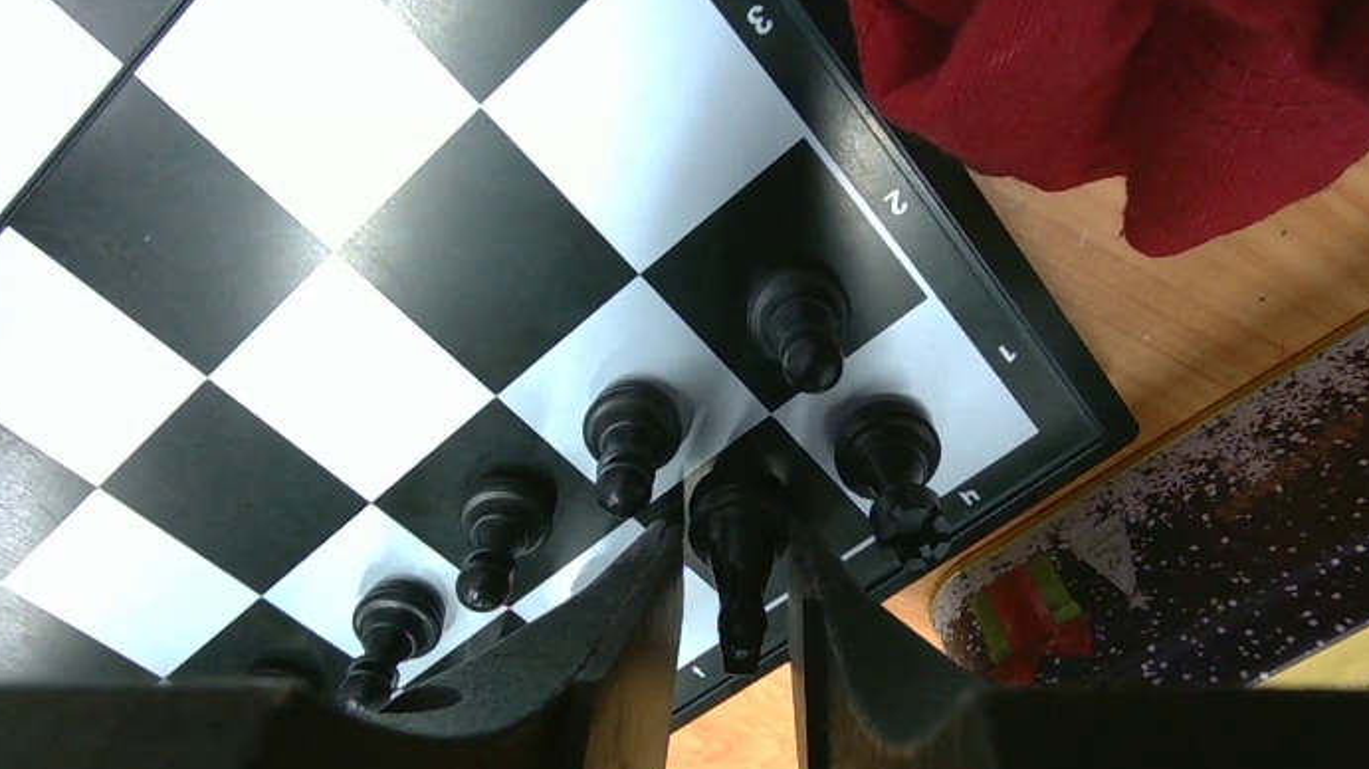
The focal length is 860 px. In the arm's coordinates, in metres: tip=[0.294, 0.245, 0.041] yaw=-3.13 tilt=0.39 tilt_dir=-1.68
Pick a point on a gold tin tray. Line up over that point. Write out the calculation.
Gold tin tray: pixel (1322, 571)
Where the gripper would land: (734, 541)
Offset right in the picture ≈ 0.087 m
Offset up in the picture ≈ 0.009 m, ignoring height (the point only appears below the landing spot because of the viewpoint)
Picture right, in the arm's axes = (cos(yaw), sin(yaw)) = (cos(-3.13), sin(-3.13)) = (-1.000, -0.012)
Picture up, in the arm's axes = (-sin(yaw), cos(yaw)) = (0.012, -1.000)
Move = offset right · picture right + offset up · picture up = 0.087 · (-1.000, -0.012) + 0.009 · (0.012, -1.000) = (-0.087, -0.010) m
Target = tip + move = (0.294, 0.245) + (-0.087, -0.010) = (0.207, 0.235) m
Length of the move = √((-0.087)² + (-0.010)²) = 0.088 m
Already lined up (within 0.02 m)? 0.088 ≥ 0.02, so no
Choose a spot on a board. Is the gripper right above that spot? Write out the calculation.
Board: pixel (274, 76)
Where the gripper would land: (734, 541)
Offset right in the picture ≈ -0.060 m
Offset up in the picture ≈ 0.076 m
Picture right, in the arm's axes = (cos(yaw), sin(yaw)) = (cos(-3.13), sin(-3.13)) = (-1.000, -0.012)
Picture up, in the arm's axes = (-sin(yaw), cos(yaw)) = (0.012, -1.000)
Move = offset right · picture right + offset up · picture up = -0.060 · (-1.000, -0.012) + 0.076 · (0.012, -1.000) = (0.061, -0.075) m
Target = tip + move = (0.294, 0.245) + (0.061, -0.075) = (0.355, 0.170) m
Length of the move = √(0.061² + (-0.075)²) = 0.097 m
Lined up (within 0.02 m)? 0.097 ≥ 0.02, so no
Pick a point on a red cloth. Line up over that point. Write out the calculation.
Red cloth: pixel (1207, 76)
Where the gripper would land: (734, 541)
Offset right in the picture ≈ 0.056 m
Offset up in the picture ≈ 0.077 m
Picture right, in the arm's axes = (cos(yaw), sin(yaw)) = (cos(-3.13), sin(-3.13)) = (-1.000, -0.012)
Picture up, in the arm's axes = (-sin(yaw), cos(yaw)) = (0.012, -1.000)
Move = offset right · picture right + offset up · picture up = 0.056 · (-1.000, -0.012) + 0.077 · (0.012, -1.000) = (-0.055, -0.078) m
Target = tip + move = (0.294, 0.245) + (-0.055, -0.078) = (0.239, 0.167) m
Length of the move = √((-0.055)² + (-0.078)²) = 0.095 m
Already lined up (within 0.02 m)? 0.095 ≥ 0.02, so no
